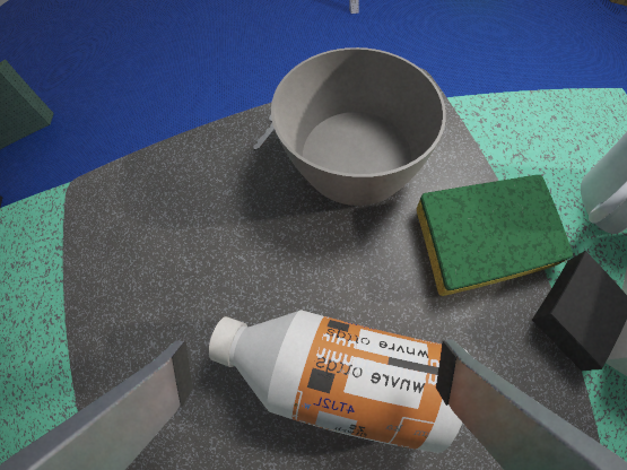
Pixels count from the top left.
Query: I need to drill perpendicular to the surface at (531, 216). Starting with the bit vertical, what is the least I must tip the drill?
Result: About 0°
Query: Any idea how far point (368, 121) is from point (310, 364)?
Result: About 21 cm
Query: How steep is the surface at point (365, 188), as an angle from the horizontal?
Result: About 81°
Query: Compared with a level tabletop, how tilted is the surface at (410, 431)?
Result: About 36°
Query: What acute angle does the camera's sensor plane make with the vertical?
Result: About 68°
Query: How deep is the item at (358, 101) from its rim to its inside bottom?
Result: About 6 cm
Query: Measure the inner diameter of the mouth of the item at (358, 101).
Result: About 12 cm
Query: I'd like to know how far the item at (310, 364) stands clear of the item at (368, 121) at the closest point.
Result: About 8 cm
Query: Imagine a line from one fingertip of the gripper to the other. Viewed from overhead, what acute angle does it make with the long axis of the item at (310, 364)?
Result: About 16°
